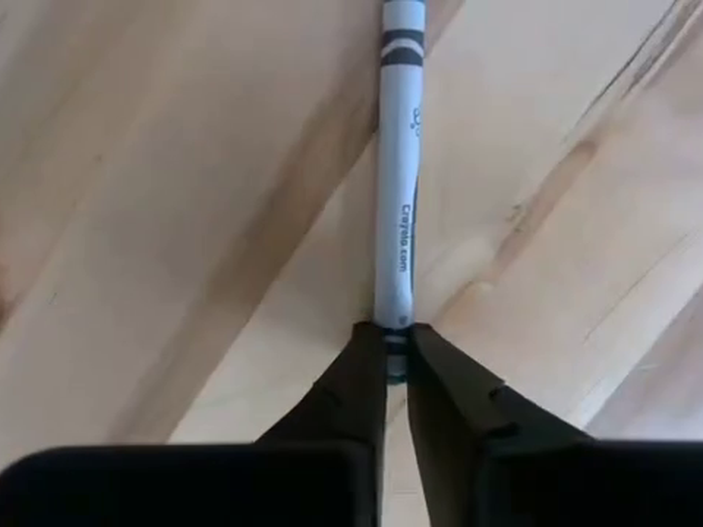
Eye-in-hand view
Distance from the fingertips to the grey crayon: 35 millimeters.
